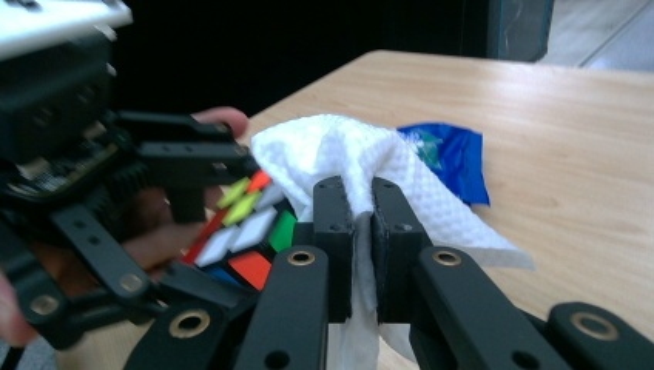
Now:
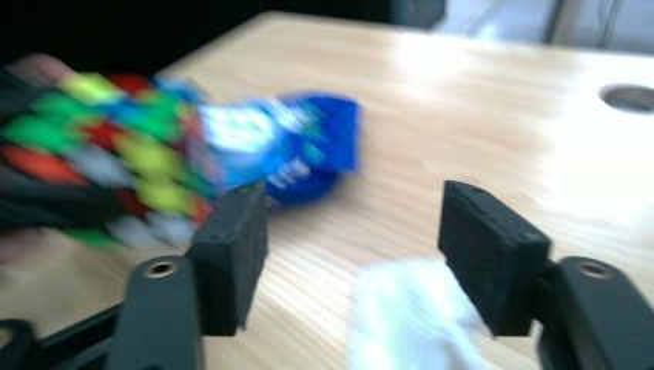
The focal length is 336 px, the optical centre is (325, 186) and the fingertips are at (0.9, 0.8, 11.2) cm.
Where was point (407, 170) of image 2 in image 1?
[536, 205]
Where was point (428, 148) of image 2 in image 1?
[553, 181]
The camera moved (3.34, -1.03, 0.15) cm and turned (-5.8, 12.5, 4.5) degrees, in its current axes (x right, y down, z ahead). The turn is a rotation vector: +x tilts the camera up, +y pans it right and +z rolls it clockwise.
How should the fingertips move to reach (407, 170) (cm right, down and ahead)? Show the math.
Match in image 1: (536, 205)
Lens distortion: small
With the camera's turn undone = (536, 205) rotated by (5.8, -12.5, -4.5) degrees = (445, 158)
Disparity in x = 445 - 407 = 38 px
Pixels from centre = 445 - 325 = 120 px
Depth = (focal length × move right - pixels from centre × move ahead) / disparity = (336 × 3.34 - 120 × 0.15) / 38 = (1122.24 - 18) / 38 = 1104.24 / 38 = 29.1 cm
Right of the camera = (x - centre x) × depth / focal length = (407 - 325) × 29.1 / 336 = 7.1 cm
Down from the camera = (y - centre y) × depth / focal length = (170 - 186) × 29.1 / 336 = -1.4 cm
From the fingertips = (right, down, depth) - fingertips = (7.1, -1.4, 29.1) - (0.9, 0.8, 11.2) = (6.2, -2.2, 17.9) cm
If I closed now, would that point be between the fingertips? no
